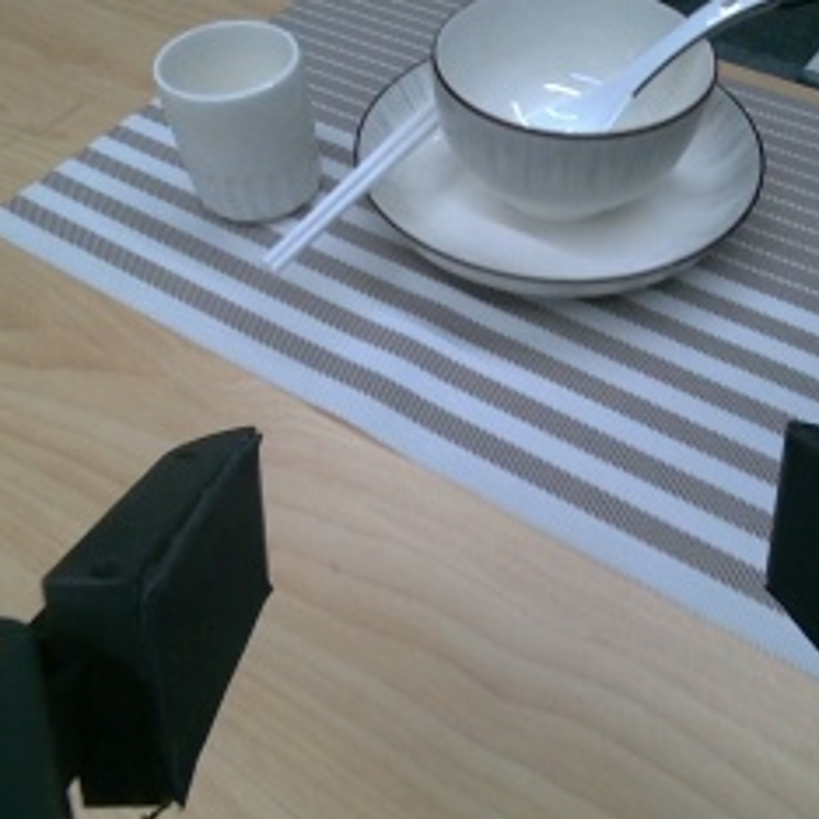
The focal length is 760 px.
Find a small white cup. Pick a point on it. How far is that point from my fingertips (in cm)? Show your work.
Where the fingertips would meet: at (513, 478), depth ≈ 11.2 cm
Small white cup: at (236, 166), depth ≈ 33.0 cm
Forward = object depth - fingertip depth = 33.0 - 11.2 = 21.8 cm
Right of the fingertips ≈ -10.3 cm
Down from the fingertips ≈ -12.0 cm
Total distance = sqrt(forward^2 + right^2 + down^2) = sqrt(21.8^2 + (-10.3)^2 + (-12.0)^2) = 26.9 cm
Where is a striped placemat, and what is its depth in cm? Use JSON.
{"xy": [600, 411], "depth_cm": 29.7}
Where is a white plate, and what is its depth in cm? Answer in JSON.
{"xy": [600, 253], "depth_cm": 33.6}
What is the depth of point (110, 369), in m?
0.314
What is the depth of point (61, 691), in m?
0.065
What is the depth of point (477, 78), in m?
0.338
